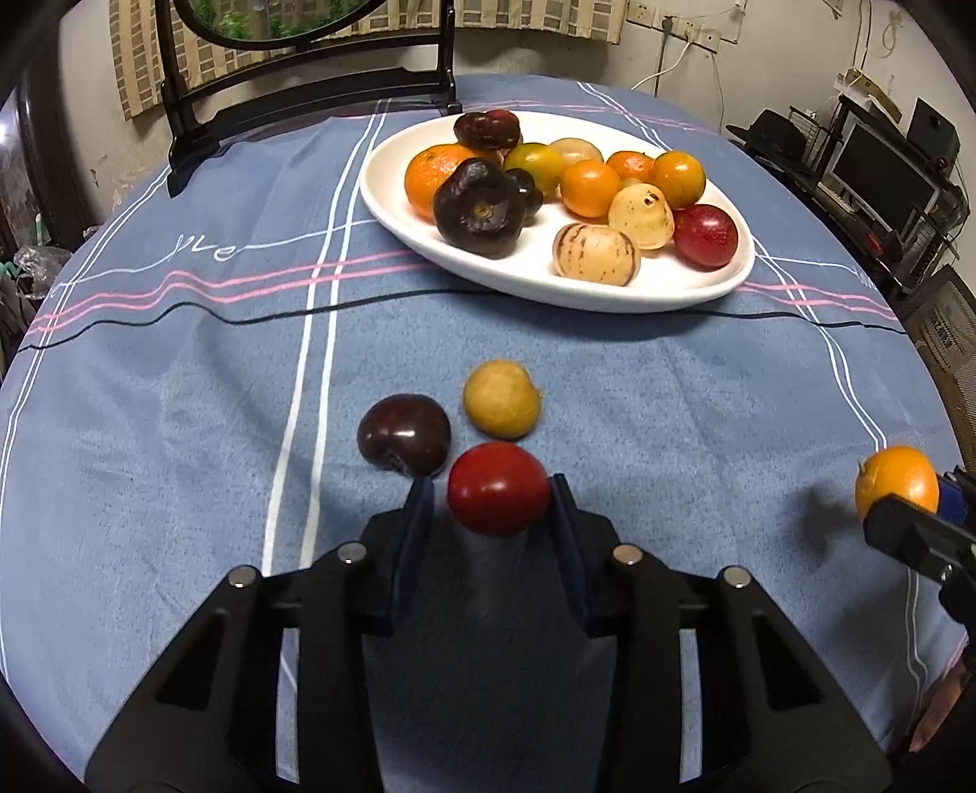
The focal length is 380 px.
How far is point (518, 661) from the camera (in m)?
0.093
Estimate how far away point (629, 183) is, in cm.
20.0
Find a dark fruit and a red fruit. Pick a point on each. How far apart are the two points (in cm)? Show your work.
Dark fruit: pixel (404, 433), depth ≈ 11.9 cm
Red fruit: pixel (496, 483), depth ≈ 10.2 cm
Difference in the image plane ≈ 3.1 cm
Depth difference = 11.9 - 10.2 = 1.7 cm
Total distance = sqrt(difference in the image plane^2 + depth difference^2) = sqrt(3.1^2 + 1.7^2) = 3.5 cm
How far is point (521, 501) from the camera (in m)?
0.101
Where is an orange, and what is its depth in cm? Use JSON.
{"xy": [587, 188], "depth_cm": 19.5}
